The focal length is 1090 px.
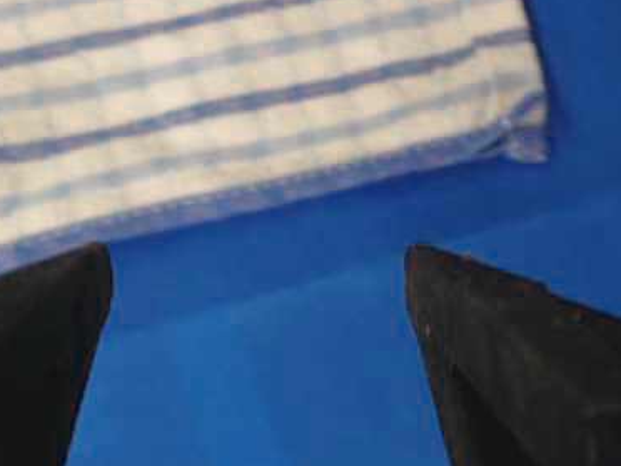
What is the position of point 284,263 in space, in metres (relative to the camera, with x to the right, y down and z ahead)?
(-0.007, 0.008, 0.283)

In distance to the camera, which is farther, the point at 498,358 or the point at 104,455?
the point at 104,455

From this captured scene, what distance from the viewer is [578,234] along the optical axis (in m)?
0.285

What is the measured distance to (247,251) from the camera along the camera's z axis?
0.929 feet

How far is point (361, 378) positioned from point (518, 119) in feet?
0.271

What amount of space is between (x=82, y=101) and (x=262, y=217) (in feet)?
0.190

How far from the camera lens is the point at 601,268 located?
28.3 centimetres

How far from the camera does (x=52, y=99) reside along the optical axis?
11.08 inches

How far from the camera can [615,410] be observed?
86mm

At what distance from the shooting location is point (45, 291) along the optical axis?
0.395ft

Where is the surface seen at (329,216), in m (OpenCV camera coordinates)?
(0.005, -0.005, 0.286)

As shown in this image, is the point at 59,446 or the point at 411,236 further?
the point at 411,236

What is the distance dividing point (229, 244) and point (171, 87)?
4.6 centimetres

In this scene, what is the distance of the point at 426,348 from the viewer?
5.70 inches

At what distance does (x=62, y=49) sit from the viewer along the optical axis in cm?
28.5

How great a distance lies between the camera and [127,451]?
0.271 metres

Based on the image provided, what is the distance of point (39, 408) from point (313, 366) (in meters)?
0.157

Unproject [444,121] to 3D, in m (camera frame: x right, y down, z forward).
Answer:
(0.036, -0.031, 0.288)

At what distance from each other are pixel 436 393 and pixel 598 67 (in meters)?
0.184

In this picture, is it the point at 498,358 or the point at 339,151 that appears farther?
the point at 339,151

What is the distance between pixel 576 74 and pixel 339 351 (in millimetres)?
102
